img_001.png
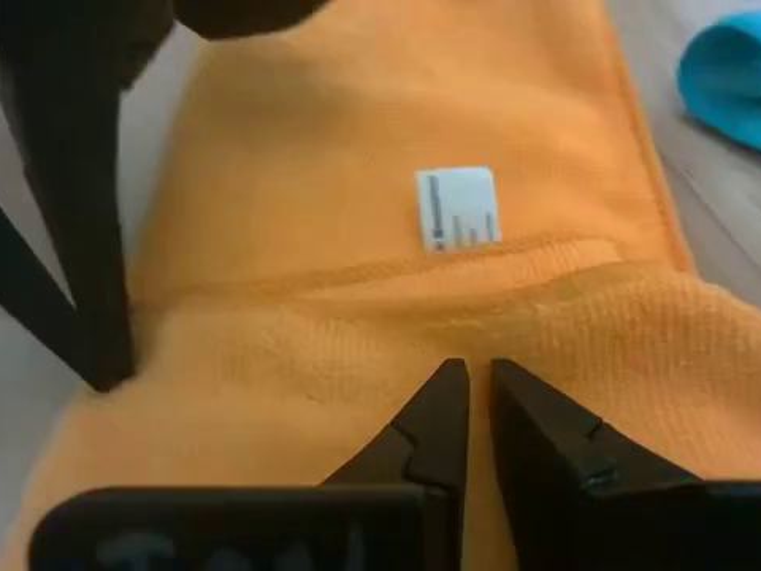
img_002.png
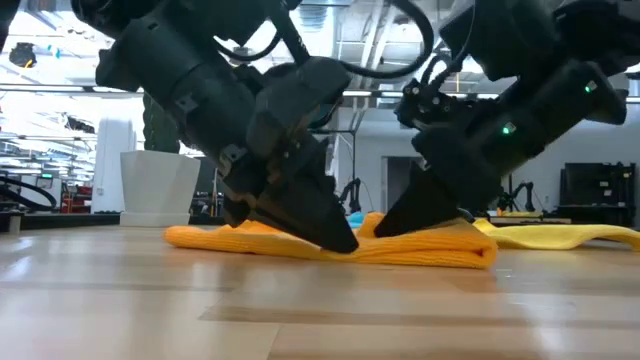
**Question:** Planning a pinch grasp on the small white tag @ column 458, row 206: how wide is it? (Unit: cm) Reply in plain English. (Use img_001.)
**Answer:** Width-wise, the small white tag @ column 458, row 206 comes in at 2.0 cm.

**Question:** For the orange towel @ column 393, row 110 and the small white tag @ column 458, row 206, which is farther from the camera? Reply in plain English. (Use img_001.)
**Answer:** Of the orange towel @ column 393, row 110 and the small white tag @ column 458, row 206, the one farther from the camera is the orange towel.

